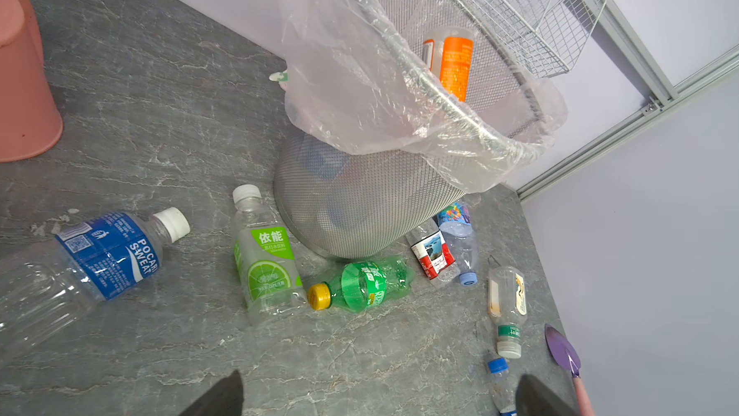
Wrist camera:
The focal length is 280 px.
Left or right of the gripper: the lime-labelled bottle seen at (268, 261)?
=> left
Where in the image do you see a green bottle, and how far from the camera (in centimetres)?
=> (365, 285), 36 cm
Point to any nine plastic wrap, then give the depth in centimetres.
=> This photo doesn't show any nine plastic wrap.
